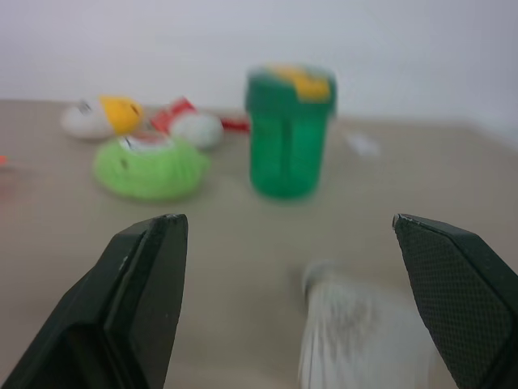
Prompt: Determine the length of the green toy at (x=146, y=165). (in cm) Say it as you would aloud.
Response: ten centimetres

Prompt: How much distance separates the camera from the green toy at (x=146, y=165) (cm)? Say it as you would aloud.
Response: twenty-eight centimetres

